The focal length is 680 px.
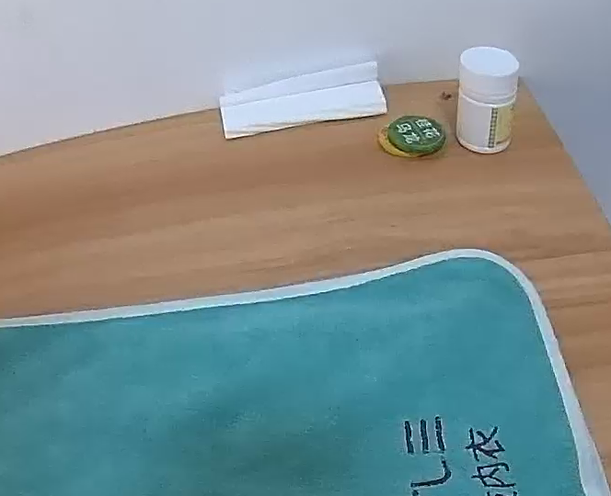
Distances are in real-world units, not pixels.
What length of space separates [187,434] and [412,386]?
11.9cm

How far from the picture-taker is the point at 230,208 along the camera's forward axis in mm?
458

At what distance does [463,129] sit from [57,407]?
0.332 meters

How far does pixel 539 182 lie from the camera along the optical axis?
0.456 m

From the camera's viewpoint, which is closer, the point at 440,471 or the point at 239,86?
the point at 440,471

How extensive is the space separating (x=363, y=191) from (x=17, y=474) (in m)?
0.282

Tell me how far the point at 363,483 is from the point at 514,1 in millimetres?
408

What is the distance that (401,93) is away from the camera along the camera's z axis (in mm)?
541

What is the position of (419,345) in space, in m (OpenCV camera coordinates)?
(0.062, 0.052, 0.360)

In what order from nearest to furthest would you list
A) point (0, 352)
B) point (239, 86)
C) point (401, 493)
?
point (401, 493) → point (0, 352) → point (239, 86)

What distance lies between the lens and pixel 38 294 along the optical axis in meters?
0.416

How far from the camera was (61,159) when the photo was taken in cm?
51.4

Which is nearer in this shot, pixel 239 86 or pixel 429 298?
pixel 429 298

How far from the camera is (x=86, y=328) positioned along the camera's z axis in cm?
38.4

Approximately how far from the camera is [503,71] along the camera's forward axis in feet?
1.472

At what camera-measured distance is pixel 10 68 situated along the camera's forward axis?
47.2cm

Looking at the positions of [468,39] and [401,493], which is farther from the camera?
[468,39]

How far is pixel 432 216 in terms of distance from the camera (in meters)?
0.437

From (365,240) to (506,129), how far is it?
5.66 inches

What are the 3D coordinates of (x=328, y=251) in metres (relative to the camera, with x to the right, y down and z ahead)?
(0.014, 0.002, 0.419)

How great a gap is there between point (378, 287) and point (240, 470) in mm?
136

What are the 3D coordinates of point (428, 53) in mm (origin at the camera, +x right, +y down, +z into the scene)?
(98, -163, 537)

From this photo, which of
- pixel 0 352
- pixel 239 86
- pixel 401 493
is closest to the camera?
pixel 401 493
